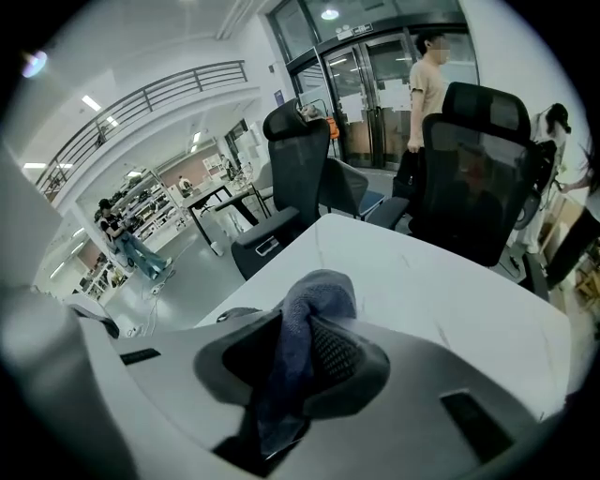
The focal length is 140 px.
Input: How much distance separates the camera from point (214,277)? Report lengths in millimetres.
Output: 1484 millimetres.
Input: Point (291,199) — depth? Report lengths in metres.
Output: 0.807 metres.
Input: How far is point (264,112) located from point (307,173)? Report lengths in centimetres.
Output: 411.7 centimetres.
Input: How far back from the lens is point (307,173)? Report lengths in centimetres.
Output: 63.4 centimetres.
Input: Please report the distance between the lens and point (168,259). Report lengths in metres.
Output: 2.184 metres.
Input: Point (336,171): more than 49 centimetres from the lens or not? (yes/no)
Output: Yes.
